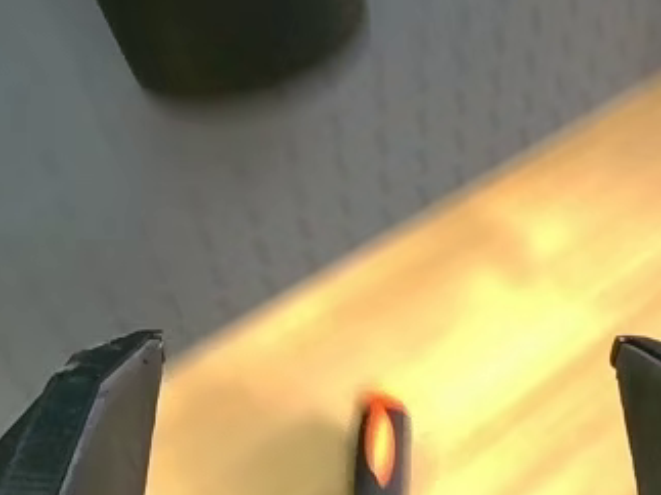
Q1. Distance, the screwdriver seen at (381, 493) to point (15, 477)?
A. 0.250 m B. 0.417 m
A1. A.

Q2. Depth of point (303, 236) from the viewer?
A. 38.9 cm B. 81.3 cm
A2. A.

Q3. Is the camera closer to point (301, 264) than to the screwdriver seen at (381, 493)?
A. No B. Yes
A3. A.

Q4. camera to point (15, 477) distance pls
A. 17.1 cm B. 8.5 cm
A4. B.

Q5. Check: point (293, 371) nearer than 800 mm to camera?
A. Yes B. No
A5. A.

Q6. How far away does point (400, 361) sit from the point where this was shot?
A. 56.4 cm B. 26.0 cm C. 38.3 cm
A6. C.

